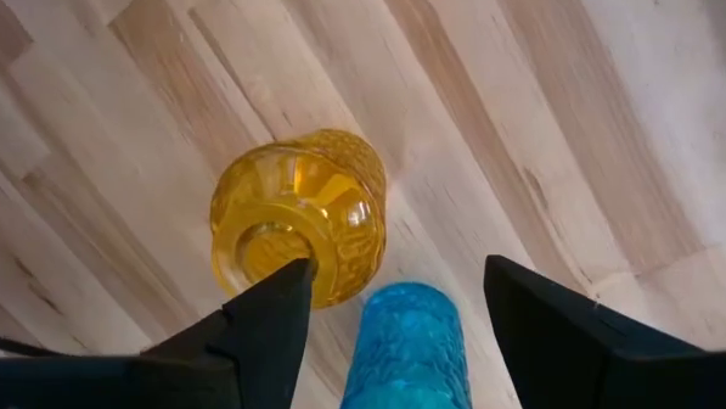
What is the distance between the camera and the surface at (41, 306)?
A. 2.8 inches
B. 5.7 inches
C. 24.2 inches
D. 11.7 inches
D

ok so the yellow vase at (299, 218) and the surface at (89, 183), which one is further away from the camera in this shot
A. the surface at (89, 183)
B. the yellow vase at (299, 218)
A

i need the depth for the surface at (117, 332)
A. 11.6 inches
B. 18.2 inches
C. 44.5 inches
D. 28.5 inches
A

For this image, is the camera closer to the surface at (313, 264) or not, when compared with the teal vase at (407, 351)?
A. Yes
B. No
A

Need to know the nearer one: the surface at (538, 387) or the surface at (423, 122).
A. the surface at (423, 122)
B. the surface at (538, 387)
B

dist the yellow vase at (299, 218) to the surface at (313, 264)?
0.7 inches

